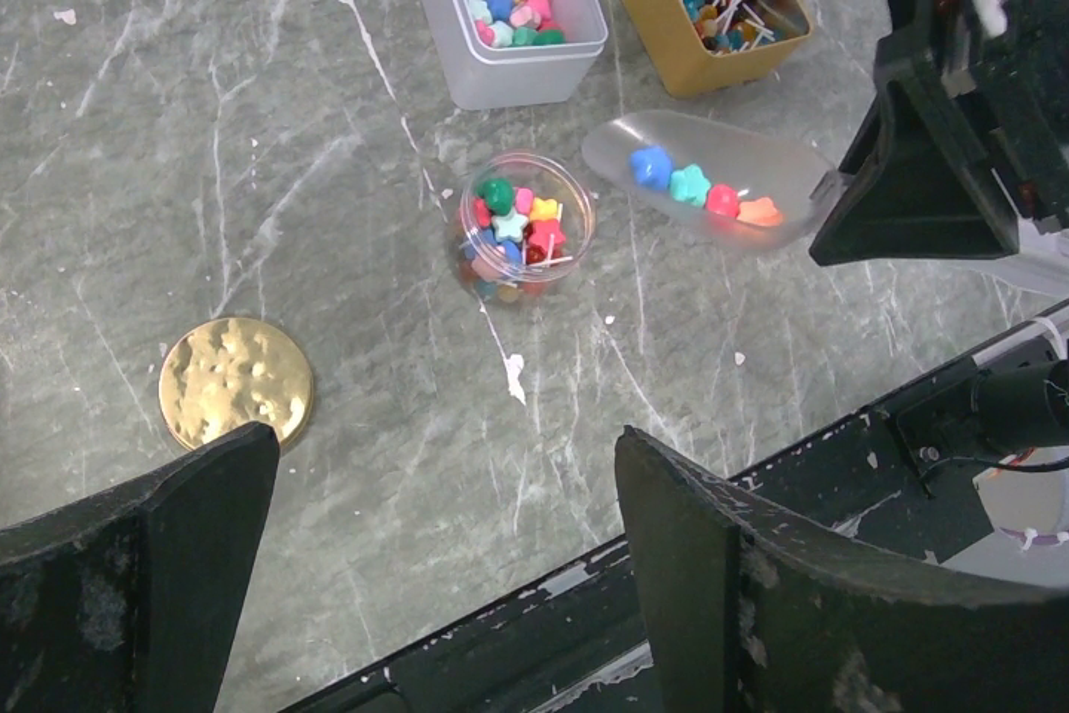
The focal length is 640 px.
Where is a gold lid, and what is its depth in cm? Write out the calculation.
Pixel: (236, 375)
Opposite edges: (158, 386), (311, 379)
Size in the image = sqrt((311 - 158)^2 + (386 - 379)^2) = 153 px
Real size ≈ 8.4 cm
Distance = focal length * real size / size in the image = 640 * 8.4 / 153 = 35.1 cm
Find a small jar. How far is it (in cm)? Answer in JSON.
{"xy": [508, 282], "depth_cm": 40.7}
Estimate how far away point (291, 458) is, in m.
0.373
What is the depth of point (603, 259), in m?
0.460
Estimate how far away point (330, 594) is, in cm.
36.2
